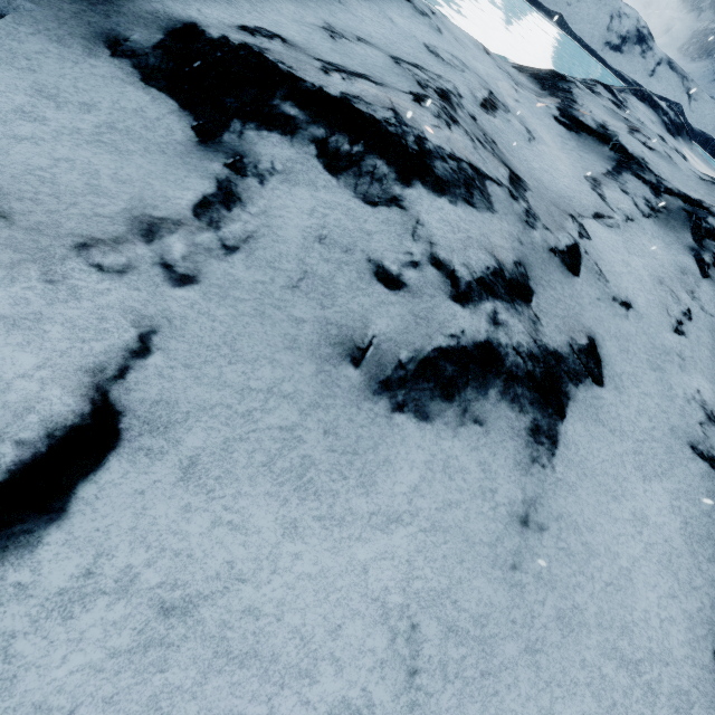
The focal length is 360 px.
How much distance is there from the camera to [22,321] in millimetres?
1521

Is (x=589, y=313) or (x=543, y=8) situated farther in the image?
(x=543, y=8)

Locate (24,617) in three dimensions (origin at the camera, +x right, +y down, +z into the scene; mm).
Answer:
(-1104, 860, 1184)

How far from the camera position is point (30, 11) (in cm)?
248

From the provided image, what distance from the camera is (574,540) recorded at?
246 cm

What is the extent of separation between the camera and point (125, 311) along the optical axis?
173 cm

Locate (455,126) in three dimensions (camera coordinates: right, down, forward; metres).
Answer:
(1.10, -2.59, 4.02)

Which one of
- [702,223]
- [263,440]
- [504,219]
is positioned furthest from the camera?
[702,223]

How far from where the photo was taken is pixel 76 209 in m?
1.90

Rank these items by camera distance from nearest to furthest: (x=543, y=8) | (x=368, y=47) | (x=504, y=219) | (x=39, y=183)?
(x=39, y=183) < (x=504, y=219) < (x=368, y=47) < (x=543, y=8)

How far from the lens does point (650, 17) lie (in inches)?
1829

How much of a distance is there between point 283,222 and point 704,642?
13.3 ft

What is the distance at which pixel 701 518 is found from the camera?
3.12m

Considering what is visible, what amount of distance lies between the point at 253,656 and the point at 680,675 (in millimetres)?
2728

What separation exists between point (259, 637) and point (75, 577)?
721 millimetres

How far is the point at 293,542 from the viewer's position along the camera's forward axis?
1646 millimetres

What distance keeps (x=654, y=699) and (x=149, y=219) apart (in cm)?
405

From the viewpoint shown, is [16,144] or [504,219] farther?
[504,219]

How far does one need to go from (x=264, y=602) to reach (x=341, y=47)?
5.23 meters

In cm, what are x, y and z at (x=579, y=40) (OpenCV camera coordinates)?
(1518, -2168, 2447)

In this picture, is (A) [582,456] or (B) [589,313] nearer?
(A) [582,456]

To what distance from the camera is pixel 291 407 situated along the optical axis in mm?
1911

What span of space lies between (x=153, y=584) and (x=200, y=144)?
262cm
